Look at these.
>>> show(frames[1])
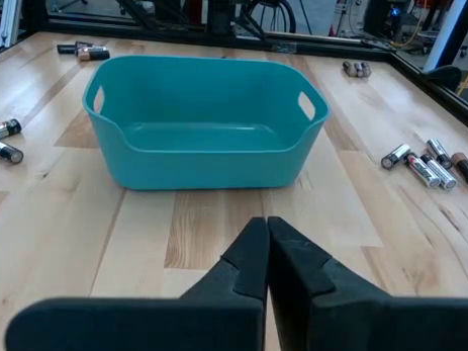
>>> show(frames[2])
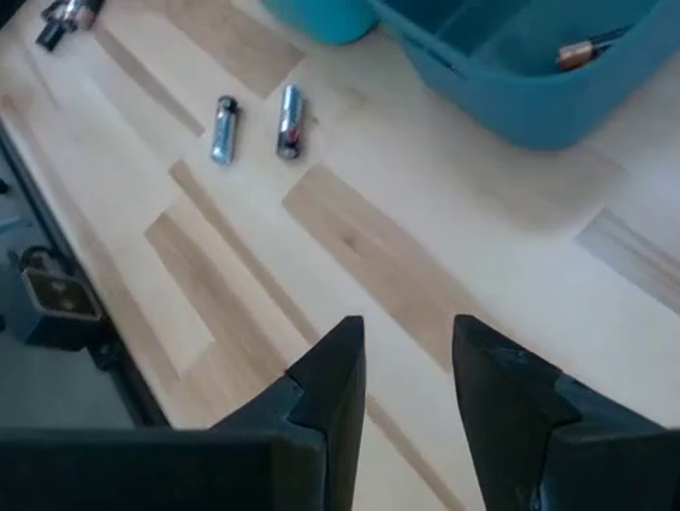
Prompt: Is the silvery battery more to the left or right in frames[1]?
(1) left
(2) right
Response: 2

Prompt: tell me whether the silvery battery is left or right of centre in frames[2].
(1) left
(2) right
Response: 1

